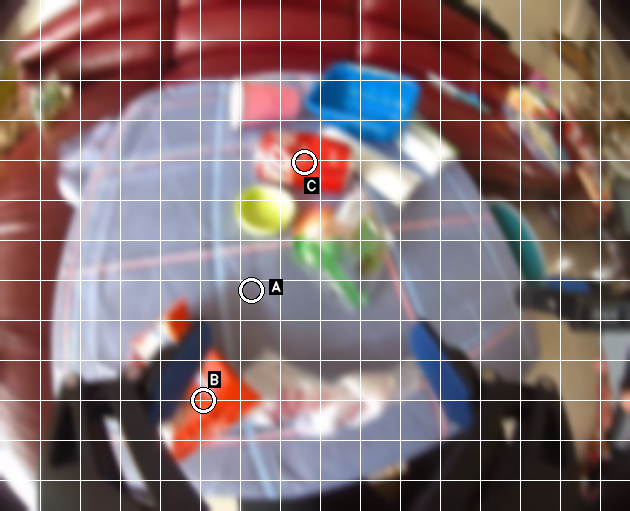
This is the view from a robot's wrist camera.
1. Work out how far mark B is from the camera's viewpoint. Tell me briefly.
Looks like 131 mm.
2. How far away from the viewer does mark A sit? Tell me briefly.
Around 208 mm.
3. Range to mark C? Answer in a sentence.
Mark C sits about 232 mm away.
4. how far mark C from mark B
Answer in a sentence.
It's about 220 mm.
